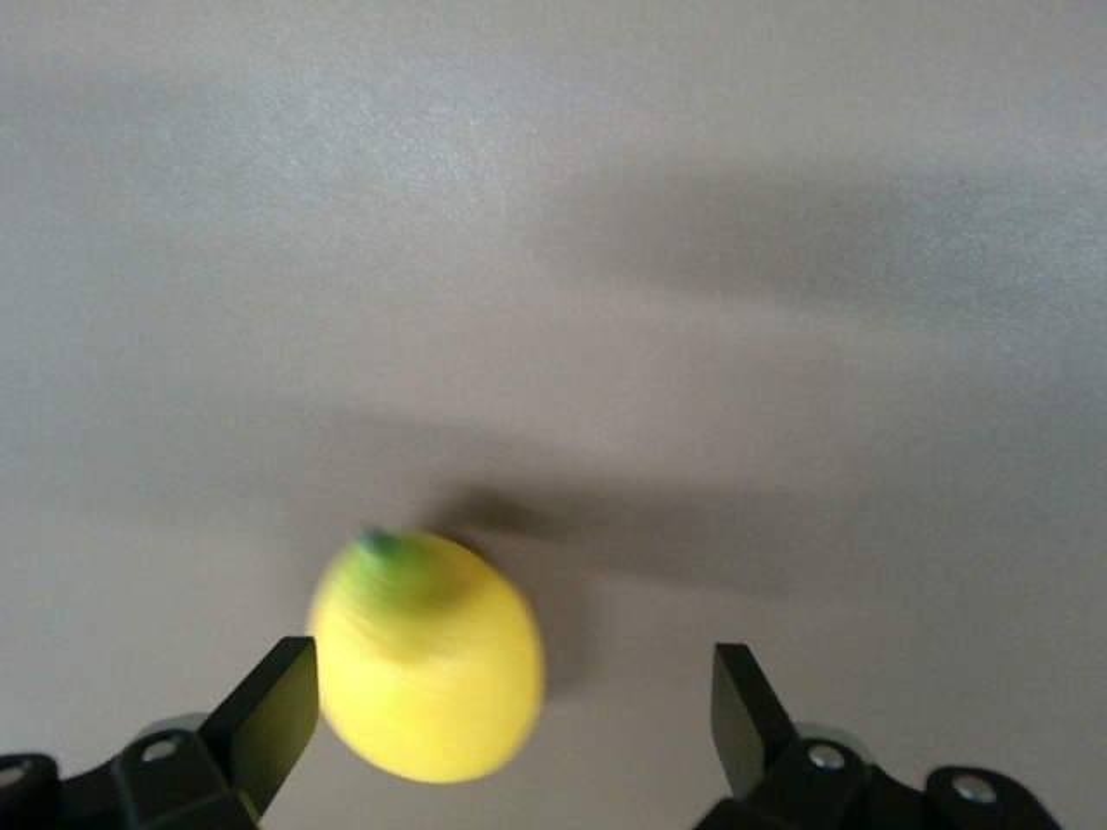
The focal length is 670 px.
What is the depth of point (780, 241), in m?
0.19
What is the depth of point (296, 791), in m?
0.28
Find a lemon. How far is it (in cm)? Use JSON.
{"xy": [428, 644], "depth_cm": 16.7}
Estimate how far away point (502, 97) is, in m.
0.19
